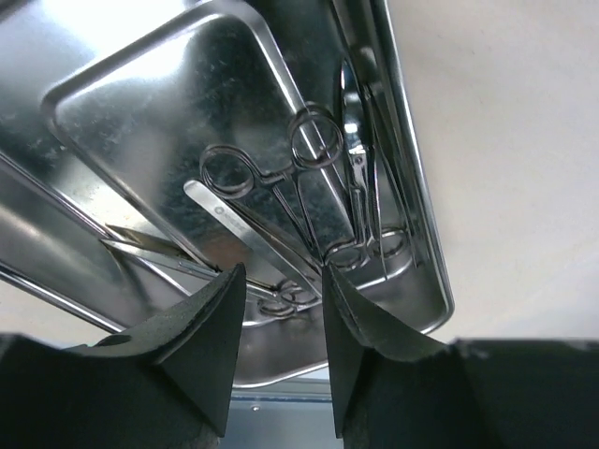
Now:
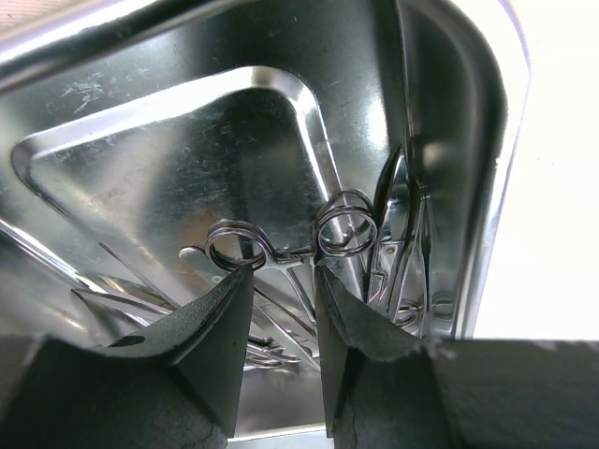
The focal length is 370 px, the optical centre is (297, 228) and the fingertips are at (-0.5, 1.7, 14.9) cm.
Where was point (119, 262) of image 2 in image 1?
[135, 206]
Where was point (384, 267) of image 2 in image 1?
[358, 181]
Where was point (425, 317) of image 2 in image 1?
[412, 242]
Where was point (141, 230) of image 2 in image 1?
[149, 168]
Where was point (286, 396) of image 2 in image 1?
[302, 342]
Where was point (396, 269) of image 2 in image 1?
[368, 181]
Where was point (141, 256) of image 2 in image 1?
[152, 196]
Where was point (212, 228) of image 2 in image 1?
[205, 155]
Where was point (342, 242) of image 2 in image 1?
[315, 158]
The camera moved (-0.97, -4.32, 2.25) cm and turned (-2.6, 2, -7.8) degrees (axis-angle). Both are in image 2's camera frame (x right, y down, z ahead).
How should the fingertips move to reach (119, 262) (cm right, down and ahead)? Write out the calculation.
Same point in image 1: (135, 206)
Lens distortion: small
With the camera's turn undone = (135, 206) rotated by (2.6, -2, 7.8) degrees = (124, 165)
Shift in y = 165 − 262 = -97 px
Pixels from centre = 165 − 228 = -63 px
Depth = (focal length × move down − pixels from centre × move ahead) ÷ shift = (370 × (-4.32) − (-63) × 2.25) ÷ (-97) = (-1598.4 − (-141.75)) ÷ (-97) = -1456.65 ÷ (-97) = 15.0 cm
Right of the camera = (x − centre x) × depth ÷ focal length = (119 − 297) × 15.0 ÷ 370 = -7.2 cm
Down from the camera = (y − centre y) × depth ÷ focal length = (262 − 228) × 15.0 ÷ 370 = 1.4 cm
Offset = (right, down, depth) − fingertips = (-7.2, 1.4, 15.0) − (-0.5, 1.7, 14.9) = (-6.7, -0.3, 0.1) cm
Between the fingers? no
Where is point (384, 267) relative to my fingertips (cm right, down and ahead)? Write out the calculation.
Same point in image 1: (358, 181)
Lens distortion: small
With the camera's turn undone = (358, 181) rotated by (2.6, -2, 7.8) degrees = (352, 172)
Shift in y = 172 − 267 = -95 px
Pixels from centre = 172 − 228 = -56 px
Depth = (focal length × move down − pixels from centre × move ahead) ÷ shift = (370 × (-4.32) − (-56) × 2.25) ÷ (-95) = (-1598.4 − (-126)) ÷ (-95) = -1472.4 ÷ (-95) = 15.5 cm
Right of the camera = (x − centre x) × depth ÷ focal length = (384 − 297) × 15.5 ÷ 370 = 3.6 cm
Down from the camera = (y − centre y) × depth ÷ focal length = (267 − 228) × 15.5 ÷ 370 = 1.6 cm
Offset = (right, down, depth) − fingertips = (3.6, 1.6, 15.5) − (-0.5, 1.7, 14.9) = (4.1, -0.1, 0.6) cm
Between the fingers? maybe
